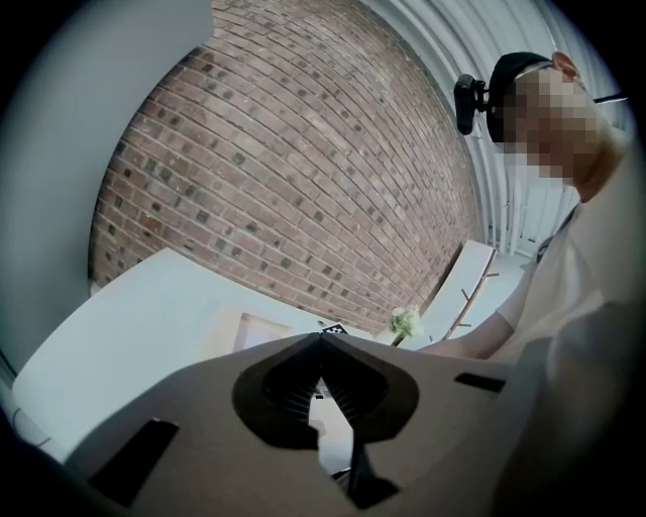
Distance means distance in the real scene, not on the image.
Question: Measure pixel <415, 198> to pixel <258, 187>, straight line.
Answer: 80.3 centimetres

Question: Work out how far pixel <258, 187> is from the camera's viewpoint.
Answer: 47.2 centimetres

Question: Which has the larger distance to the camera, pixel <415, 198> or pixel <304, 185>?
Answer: pixel <415, 198>

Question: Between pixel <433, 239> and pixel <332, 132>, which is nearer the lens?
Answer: pixel <332, 132>

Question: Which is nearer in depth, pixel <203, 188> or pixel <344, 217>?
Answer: pixel <203, 188>

